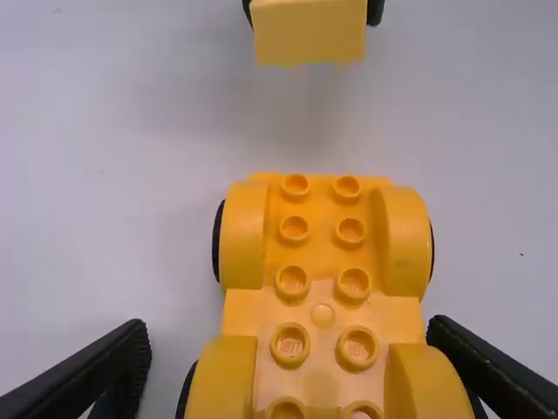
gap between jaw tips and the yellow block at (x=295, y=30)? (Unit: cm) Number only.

8.4

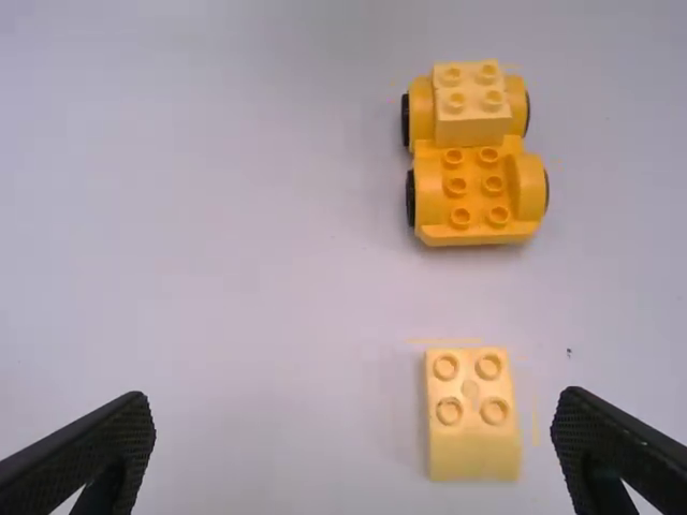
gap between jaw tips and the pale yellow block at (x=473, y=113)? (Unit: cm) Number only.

14.6

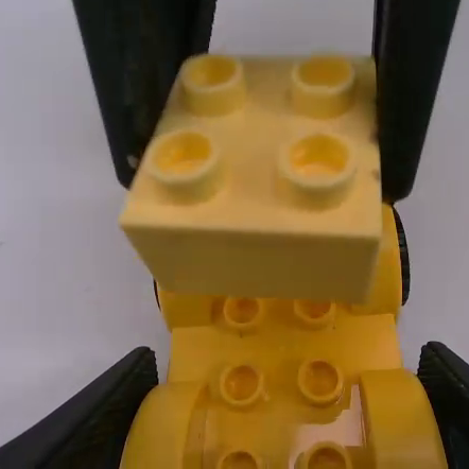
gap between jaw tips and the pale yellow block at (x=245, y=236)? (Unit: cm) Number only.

5.7

